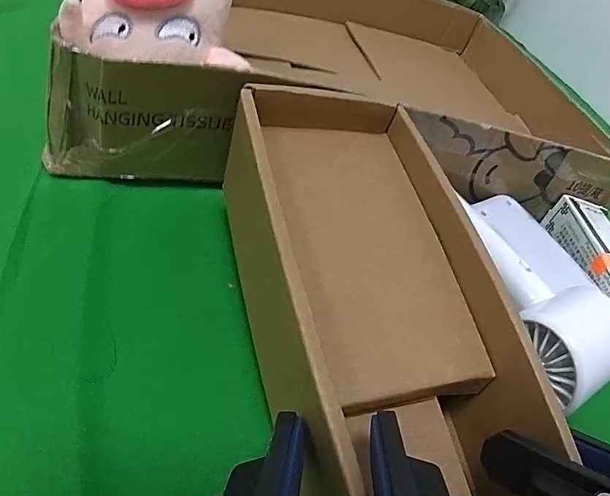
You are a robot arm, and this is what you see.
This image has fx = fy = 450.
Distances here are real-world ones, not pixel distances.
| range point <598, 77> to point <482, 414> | 90 cm |
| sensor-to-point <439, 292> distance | 17 cm |
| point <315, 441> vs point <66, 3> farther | Point <66, 3> |
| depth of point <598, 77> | 74 cm |
